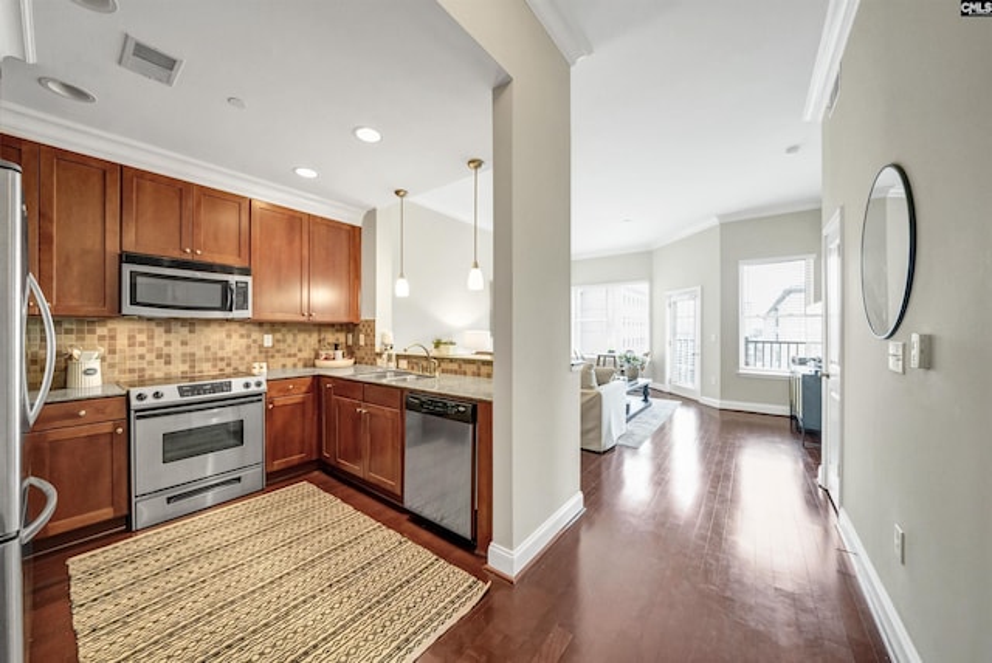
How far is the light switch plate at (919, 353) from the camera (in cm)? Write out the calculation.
Edge pixels: (921, 333), (920, 369)
Real span ~ 12.4 cm
Span in pixels = sqrt((921 - 920)**2 + (369 - 333)**2) = 36 px
Focal length ~ 370 px
Distance from the camera = focal length * real span / span in pixels = 370 * 12.4 / 36 = 127.4 cm
